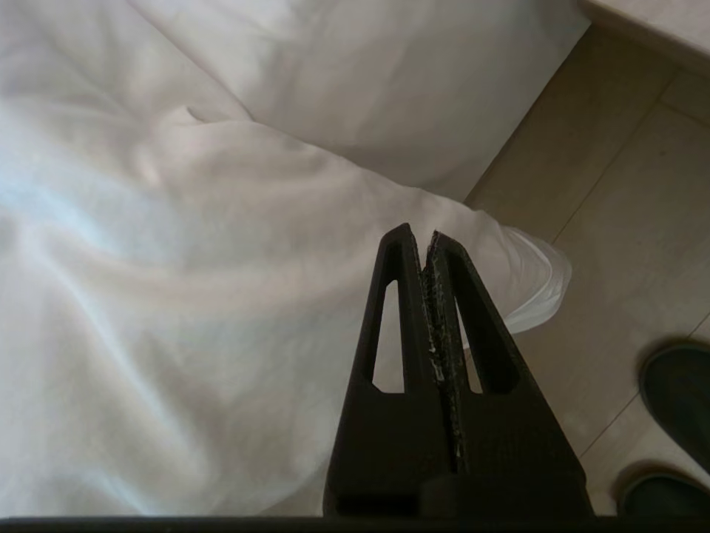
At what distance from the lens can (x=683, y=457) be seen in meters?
0.597

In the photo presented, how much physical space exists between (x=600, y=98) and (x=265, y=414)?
64.4 cm

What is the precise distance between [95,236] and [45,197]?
0.017 metres

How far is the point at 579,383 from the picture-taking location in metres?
0.654

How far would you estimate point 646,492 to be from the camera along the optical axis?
23.47 inches

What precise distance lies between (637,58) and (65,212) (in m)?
0.692

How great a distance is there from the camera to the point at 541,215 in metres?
0.669

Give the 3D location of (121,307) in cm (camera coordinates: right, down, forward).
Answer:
(-7.5, 1.3, 15.8)

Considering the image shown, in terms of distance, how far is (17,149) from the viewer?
0.145 m

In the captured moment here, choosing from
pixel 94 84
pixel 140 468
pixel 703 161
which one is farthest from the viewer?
pixel 703 161

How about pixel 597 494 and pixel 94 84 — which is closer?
pixel 94 84

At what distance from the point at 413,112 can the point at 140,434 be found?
0.597 ft

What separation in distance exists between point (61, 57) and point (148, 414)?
116 millimetres

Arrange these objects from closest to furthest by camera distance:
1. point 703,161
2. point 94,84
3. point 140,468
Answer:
point 94,84, point 140,468, point 703,161

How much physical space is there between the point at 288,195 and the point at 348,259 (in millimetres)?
32

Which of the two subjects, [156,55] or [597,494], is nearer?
[156,55]

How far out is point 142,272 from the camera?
156 mm

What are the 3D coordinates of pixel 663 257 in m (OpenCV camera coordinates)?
(0.407, -0.012, 0.598)

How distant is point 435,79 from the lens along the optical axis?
23.0cm

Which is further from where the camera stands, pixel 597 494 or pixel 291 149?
pixel 597 494

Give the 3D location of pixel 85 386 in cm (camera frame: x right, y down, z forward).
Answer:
(-9.0, 4.0, 16.5)

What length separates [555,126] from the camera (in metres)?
0.653

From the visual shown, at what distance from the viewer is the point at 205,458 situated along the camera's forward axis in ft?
0.597
